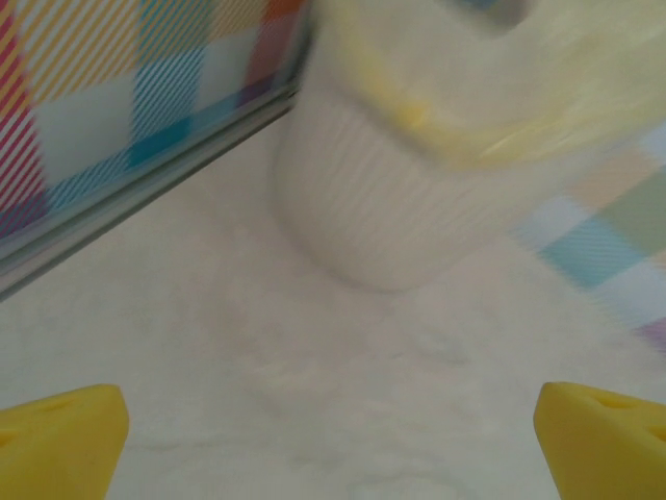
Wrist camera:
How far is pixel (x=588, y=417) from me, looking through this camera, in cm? roughly 7.6 cm
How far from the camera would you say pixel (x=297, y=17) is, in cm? roughly 50.5 cm
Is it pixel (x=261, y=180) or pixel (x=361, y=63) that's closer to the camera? pixel (x=361, y=63)
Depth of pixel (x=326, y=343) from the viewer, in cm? roughly 35.6 cm
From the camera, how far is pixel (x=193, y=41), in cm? roughly 36.7 cm
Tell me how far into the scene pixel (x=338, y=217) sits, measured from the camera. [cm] roughly 34.3 cm
